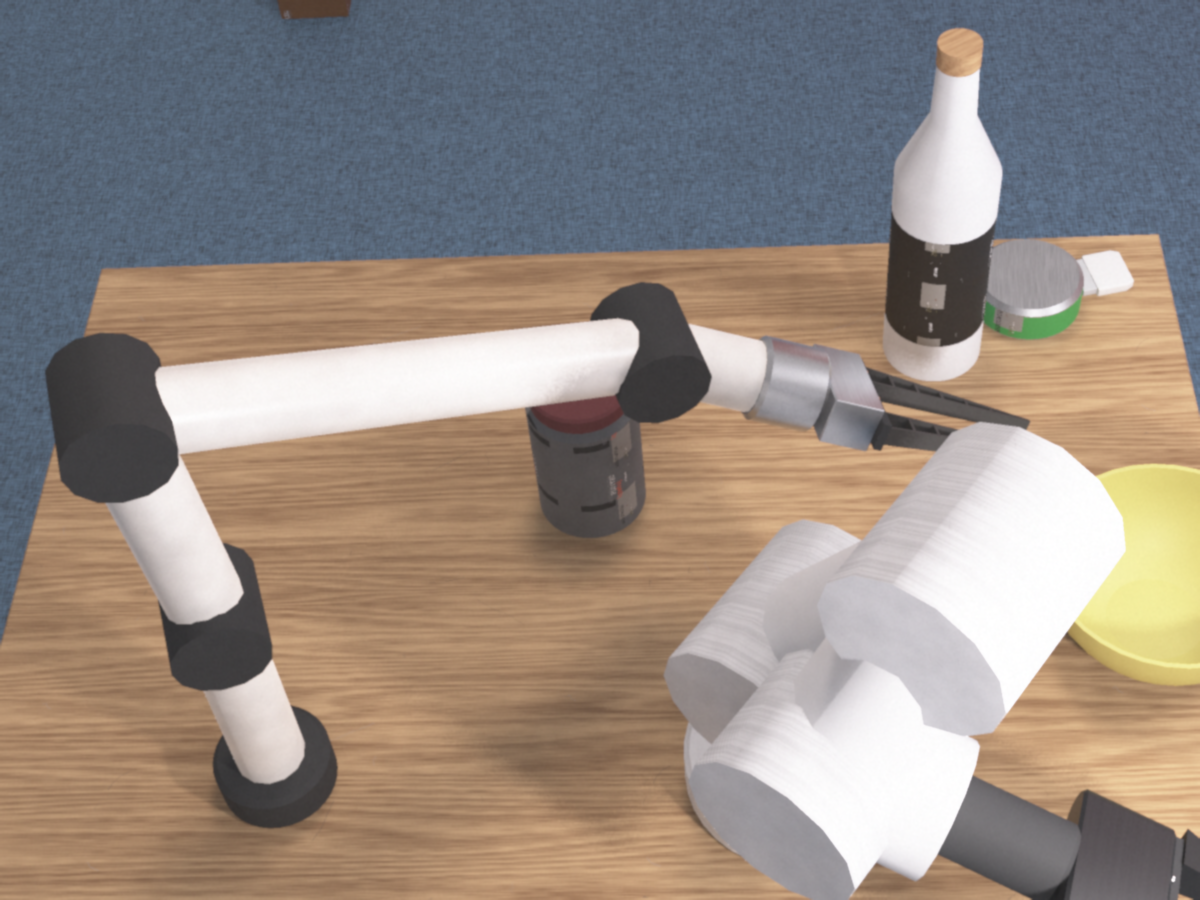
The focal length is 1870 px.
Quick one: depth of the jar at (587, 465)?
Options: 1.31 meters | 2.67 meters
1.31 meters
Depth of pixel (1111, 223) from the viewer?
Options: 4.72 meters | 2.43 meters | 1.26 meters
2.43 meters
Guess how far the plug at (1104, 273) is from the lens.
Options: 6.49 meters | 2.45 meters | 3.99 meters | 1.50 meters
1.50 meters
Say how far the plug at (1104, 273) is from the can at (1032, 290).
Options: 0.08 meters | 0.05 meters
0.08 meters
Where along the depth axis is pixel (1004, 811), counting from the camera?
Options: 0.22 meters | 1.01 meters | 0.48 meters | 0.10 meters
1.01 meters
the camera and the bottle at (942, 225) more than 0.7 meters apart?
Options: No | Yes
Yes
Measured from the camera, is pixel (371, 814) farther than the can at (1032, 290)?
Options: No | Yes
No
